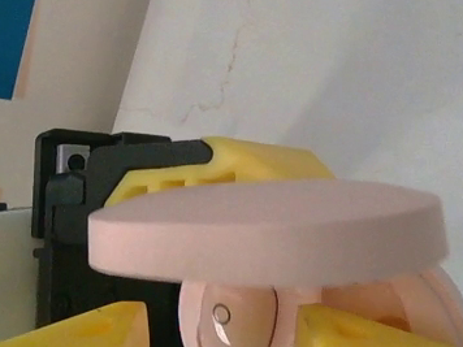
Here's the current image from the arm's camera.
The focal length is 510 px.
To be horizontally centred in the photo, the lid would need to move left.
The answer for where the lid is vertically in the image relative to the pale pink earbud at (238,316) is up.
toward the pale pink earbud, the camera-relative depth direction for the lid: farther
